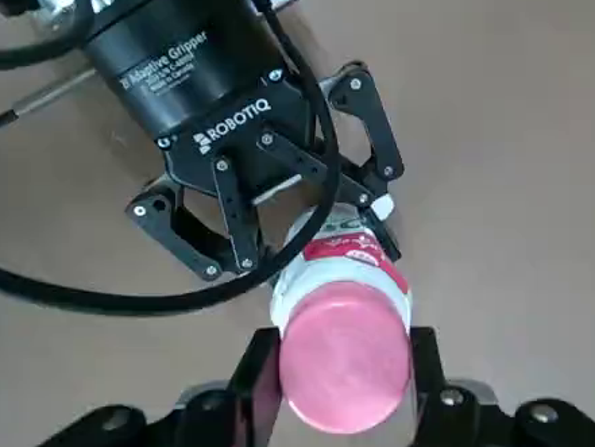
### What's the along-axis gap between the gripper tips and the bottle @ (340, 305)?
About 0.8 cm.

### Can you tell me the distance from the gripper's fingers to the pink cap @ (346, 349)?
Estimated at 0.5 cm.

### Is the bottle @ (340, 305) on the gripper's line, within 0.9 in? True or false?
True.

